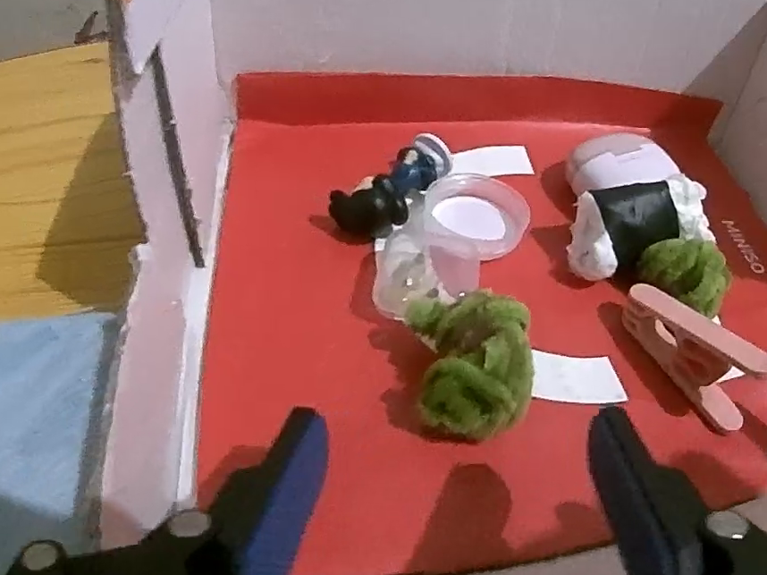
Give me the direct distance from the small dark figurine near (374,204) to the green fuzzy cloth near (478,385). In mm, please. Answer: 85mm
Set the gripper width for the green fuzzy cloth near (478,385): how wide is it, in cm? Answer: 3.0cm
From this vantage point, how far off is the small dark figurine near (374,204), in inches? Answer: 7.7in
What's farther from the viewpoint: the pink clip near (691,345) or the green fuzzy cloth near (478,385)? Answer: The pink clip
